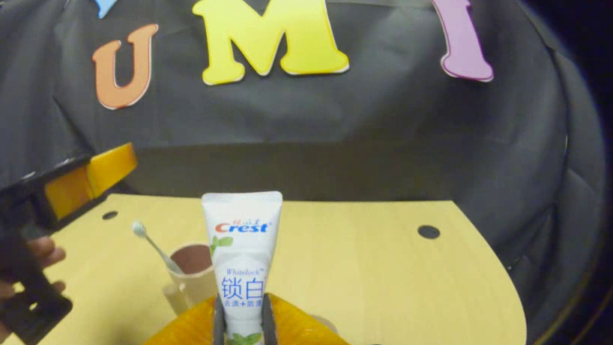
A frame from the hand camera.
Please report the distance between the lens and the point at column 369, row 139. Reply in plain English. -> The point at column 369, row 139 appears at a camera distance of 532 mm.
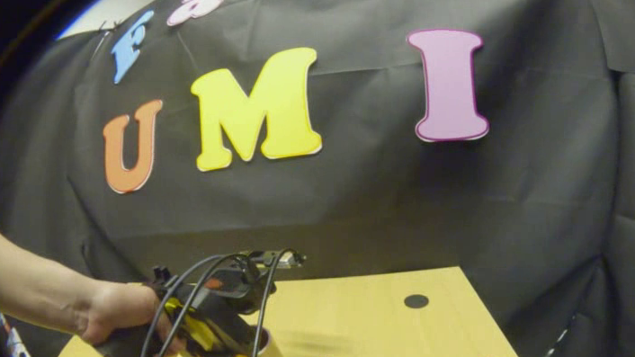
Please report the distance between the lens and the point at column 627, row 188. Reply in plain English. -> The point at column 627, row 188 appears at a camera distance of 368 mm.
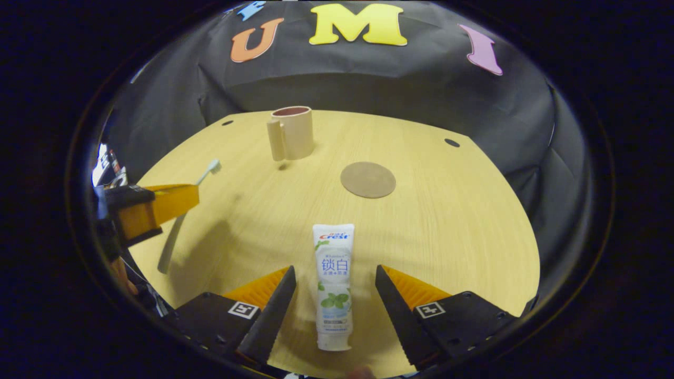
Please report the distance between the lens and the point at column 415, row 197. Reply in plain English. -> The point at column 415, row 197 appears at a camera distance of 244 mm.
